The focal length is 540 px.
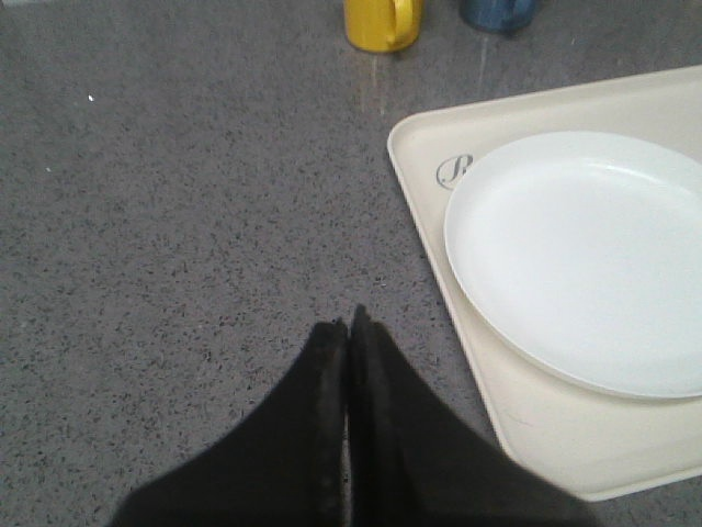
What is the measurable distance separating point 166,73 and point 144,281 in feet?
0.765

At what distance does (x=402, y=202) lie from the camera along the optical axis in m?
0.362

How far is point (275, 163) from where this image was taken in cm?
39.4

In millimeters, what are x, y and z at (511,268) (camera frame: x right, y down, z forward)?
(94, 17, 319)

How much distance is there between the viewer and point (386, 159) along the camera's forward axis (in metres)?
0.391

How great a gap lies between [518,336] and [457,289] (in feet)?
0.138

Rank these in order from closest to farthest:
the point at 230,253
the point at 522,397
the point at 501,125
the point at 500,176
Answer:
the point at 522,397 → the point at 230,253 → the point at 500,176 → the point at 501,125

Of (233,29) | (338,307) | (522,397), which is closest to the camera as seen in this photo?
(522,397)

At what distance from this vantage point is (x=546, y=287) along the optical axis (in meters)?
0.309

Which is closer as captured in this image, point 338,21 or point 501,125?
point 501,125

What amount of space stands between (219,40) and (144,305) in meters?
0.302

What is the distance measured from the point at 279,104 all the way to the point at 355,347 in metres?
0.361

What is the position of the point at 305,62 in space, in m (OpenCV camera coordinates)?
(-0.042, -0.158, 0.482)

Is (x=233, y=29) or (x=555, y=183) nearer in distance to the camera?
(x=555, y=183)

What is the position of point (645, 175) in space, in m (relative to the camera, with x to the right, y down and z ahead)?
(0.192, -0.042, 0.355)

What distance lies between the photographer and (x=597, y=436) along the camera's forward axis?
25.3 centimetres

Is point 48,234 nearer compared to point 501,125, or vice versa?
point 48,234

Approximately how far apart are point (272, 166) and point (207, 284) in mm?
110

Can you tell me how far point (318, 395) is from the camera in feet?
0.270

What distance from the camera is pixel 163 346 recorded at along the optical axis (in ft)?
0.969

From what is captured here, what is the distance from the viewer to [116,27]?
535 millimetres

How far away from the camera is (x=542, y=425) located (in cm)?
25.7

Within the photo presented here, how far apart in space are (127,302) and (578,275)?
0.263 meters
